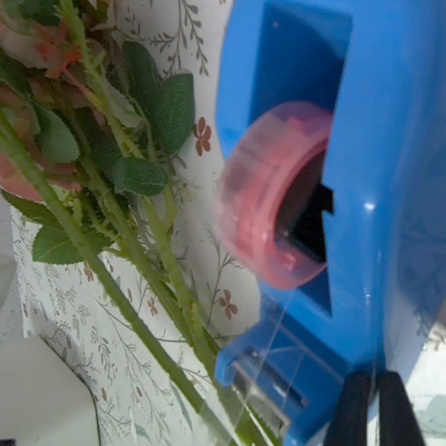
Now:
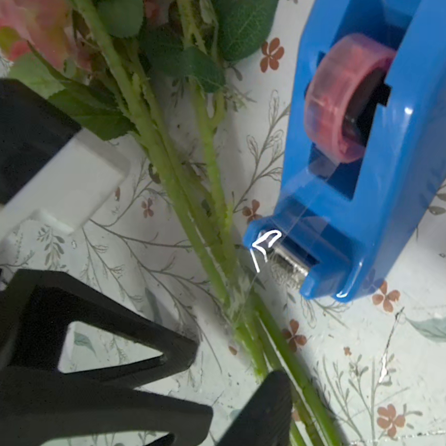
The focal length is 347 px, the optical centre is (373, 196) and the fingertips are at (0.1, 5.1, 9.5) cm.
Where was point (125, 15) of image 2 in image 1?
[61, 142]
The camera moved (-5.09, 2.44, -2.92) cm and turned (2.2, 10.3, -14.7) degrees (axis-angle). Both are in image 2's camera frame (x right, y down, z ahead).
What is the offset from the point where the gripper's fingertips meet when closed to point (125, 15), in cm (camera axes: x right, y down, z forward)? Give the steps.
Same point in image 1: (61, 142)
Lens distortion: small
Without the rotation = (61, 142) rotated by (-2.2, -10.3, 14.7) degrees = (-40, 45)
Disparity in x = -40 - 125 = -165 px
Pixels from centre = -40 - 373 = -413 px
Depth = (focal length * move right - pixels from centre * move ahead) / disparity = (347 * (-5.09) - (-413) * (-2.92)) / (-165) = (-1766.23 - 1205.96) / (-165) = -2972.19 / (-165) = 18.0 cm
Right of the camera: about -12.9 cm
Down from the camera: about -8.8 cm
Offset = (right, down, depth) - fingertips = (-12.9, -8.8, 18.0) - (0.1, 5.1, 9.5) = (-13.0, -13.9, 8.5) cm
Between the fingers? no
